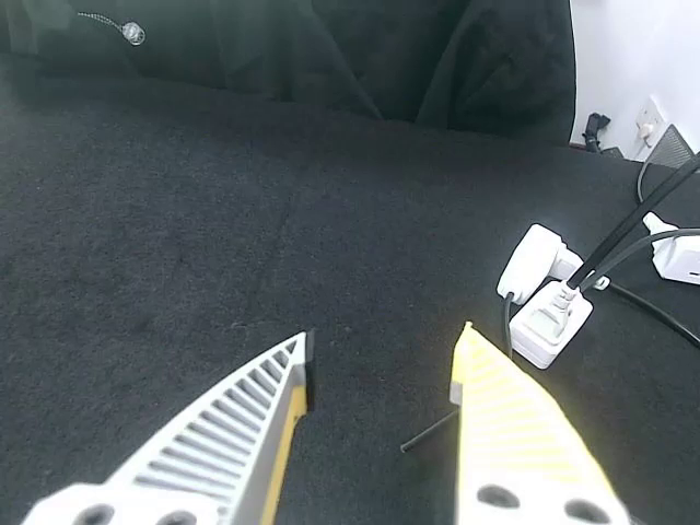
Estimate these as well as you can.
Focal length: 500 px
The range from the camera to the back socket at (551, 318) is 25.9 cm.
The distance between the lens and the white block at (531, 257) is 30.2 cm.
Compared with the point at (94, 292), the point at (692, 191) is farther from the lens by 14.2 cm.
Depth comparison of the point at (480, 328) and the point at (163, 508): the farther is the point at (480, 328).
